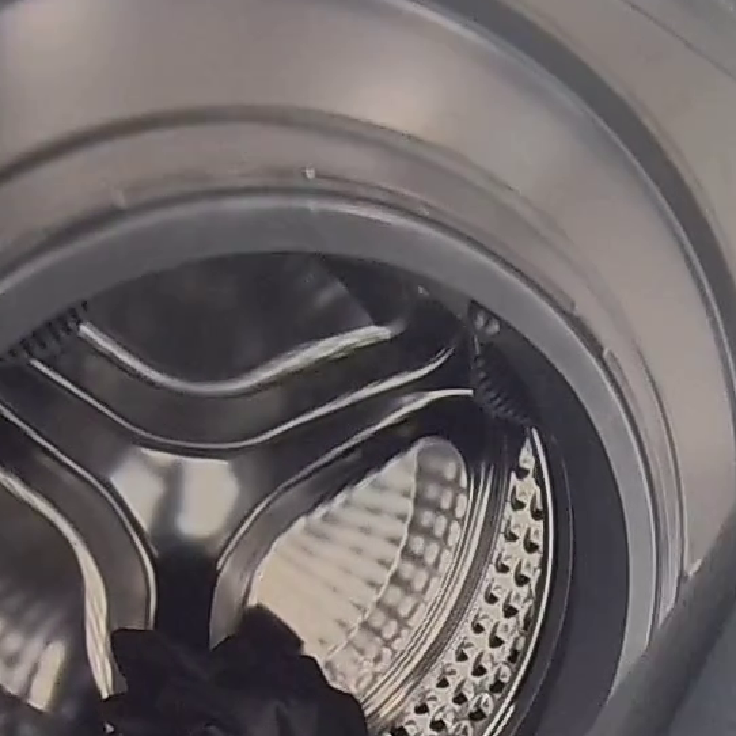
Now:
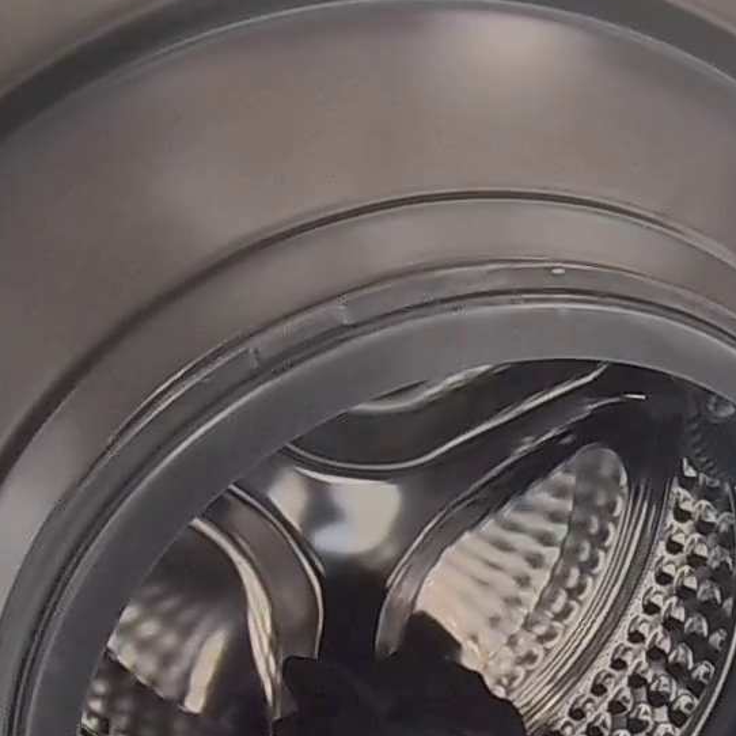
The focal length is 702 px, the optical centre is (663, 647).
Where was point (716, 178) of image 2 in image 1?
[466, 109]
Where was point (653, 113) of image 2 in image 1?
[407, 52]
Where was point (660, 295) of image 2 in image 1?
[412, 204]
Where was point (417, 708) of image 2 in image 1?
[242, 678]
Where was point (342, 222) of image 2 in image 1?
[134, 128]
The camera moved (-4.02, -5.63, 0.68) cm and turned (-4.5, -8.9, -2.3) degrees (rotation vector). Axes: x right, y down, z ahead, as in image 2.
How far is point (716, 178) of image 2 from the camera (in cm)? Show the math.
Same point in image 1: (466, 109)
Lens distortion: too large to triangulate
Depth by eye ≈ 16.5 cm
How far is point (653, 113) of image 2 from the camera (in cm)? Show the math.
Same point in image 1: (407, 52)
Lens distortion: too large to triangulate
Depth by eye ≈ 14.6 cm
